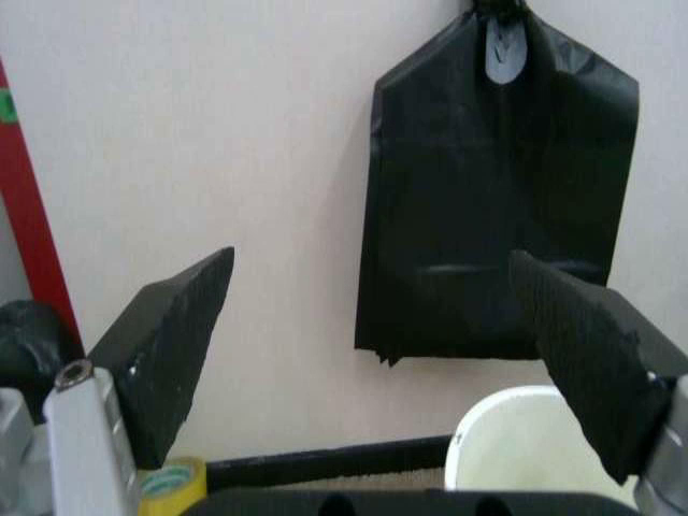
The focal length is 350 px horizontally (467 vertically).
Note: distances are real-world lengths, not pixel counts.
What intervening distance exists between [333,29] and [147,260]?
14.02 inches

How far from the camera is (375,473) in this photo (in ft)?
2.116

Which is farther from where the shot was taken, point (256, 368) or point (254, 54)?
point (256, 368)

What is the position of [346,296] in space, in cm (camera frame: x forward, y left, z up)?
(54.3, -0.6, -3.8)

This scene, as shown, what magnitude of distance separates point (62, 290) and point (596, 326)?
803 millimetres

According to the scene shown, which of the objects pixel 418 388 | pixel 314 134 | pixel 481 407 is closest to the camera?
pixel 481 407

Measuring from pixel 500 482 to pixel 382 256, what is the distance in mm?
243

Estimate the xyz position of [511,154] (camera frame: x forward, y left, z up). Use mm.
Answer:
(434, -212, 104)

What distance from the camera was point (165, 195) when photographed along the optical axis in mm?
477

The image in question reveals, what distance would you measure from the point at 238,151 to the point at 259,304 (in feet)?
0.577

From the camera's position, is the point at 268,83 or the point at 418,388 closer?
the point at 268,83

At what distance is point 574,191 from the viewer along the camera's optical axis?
42.7 cm

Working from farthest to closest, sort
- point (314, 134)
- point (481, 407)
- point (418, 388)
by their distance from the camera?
point (418, 388)
point (314, 134)
point (481, 407)

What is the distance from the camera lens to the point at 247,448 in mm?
613

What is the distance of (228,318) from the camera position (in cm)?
53.8

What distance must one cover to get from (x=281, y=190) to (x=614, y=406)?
444 millimetres

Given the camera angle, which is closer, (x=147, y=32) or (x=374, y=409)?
(x=147, y=32)

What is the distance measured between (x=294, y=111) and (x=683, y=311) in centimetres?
71.2

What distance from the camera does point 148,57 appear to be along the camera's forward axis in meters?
0.427

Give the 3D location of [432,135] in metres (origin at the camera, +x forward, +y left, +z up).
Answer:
(0.419, -0.109, 0.116)

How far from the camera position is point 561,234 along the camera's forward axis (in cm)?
44.9

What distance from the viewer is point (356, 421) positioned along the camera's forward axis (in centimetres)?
61.6

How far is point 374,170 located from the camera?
41.8 centimetres
